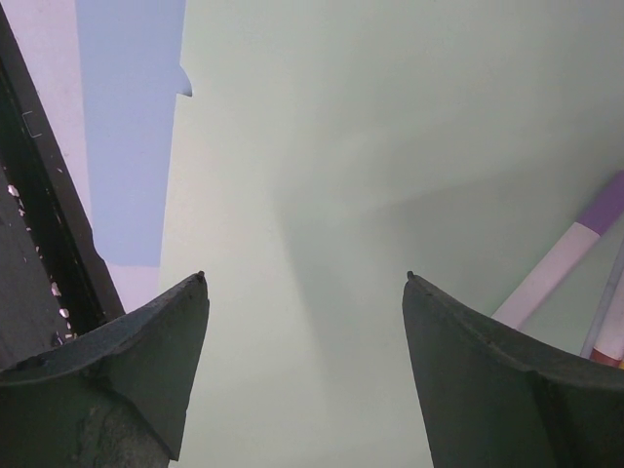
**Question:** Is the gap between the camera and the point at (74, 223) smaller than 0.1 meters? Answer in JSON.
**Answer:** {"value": false}

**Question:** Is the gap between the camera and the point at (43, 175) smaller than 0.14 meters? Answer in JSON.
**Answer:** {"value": false}

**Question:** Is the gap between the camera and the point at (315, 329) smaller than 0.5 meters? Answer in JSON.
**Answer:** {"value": true}

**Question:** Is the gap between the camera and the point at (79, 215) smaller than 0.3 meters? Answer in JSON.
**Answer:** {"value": true}

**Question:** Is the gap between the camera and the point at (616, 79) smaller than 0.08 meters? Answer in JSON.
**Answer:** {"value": false}

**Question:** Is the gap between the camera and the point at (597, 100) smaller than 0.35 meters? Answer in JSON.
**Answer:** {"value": true}

